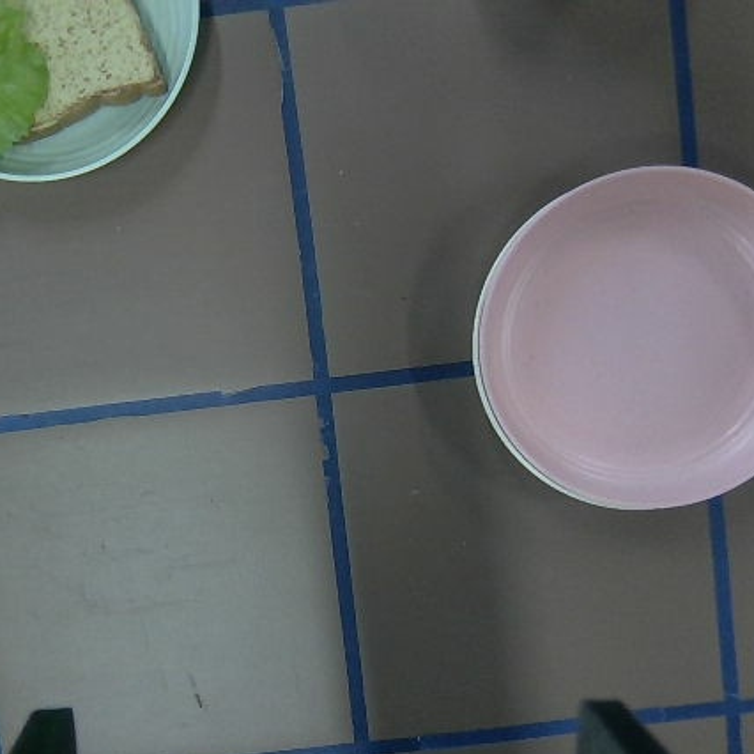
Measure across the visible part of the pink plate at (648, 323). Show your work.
True size ≈ 20.3 cm
Edge pixels: (646, 169), (646, 507)
Apparent size = 507 − 169 = 338 px
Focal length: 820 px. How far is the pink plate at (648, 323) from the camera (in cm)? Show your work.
Depth = focal length × true size / apparent size = 820 × 20.3 / 338 = 49.2 cm
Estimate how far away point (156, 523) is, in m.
0.531
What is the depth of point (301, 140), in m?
0.513
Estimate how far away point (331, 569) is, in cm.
53.2
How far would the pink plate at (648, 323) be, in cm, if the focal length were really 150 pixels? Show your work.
Depth = focal length × true size / apparent size = 150 × 20.3 / 338 = 9.0 cm
